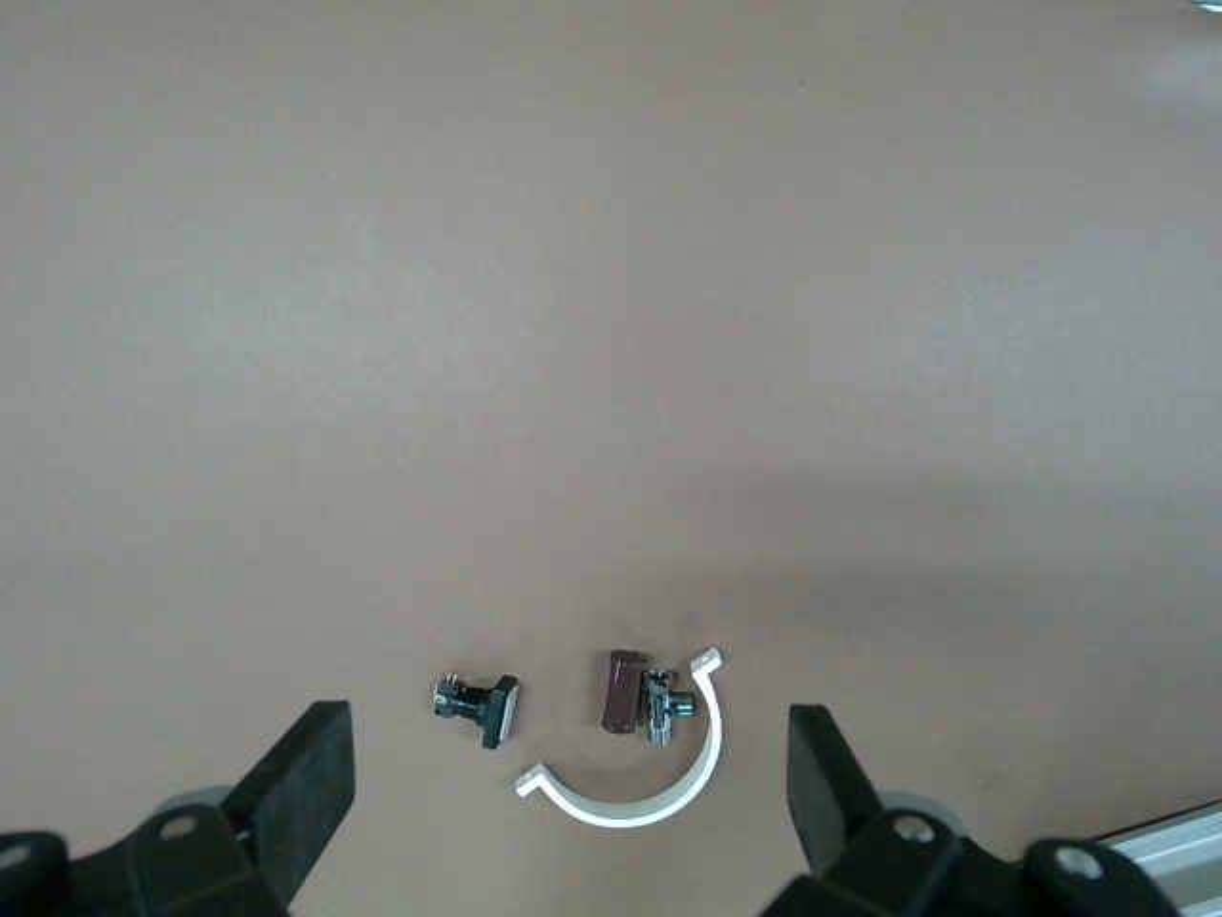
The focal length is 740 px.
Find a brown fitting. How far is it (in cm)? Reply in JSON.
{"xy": [619, 688], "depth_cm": 58.9}
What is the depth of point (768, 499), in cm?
60.2
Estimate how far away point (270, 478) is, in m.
0.585
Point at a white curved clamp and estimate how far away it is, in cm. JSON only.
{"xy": [650, 801], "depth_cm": 61.9}
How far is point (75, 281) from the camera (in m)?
0.565
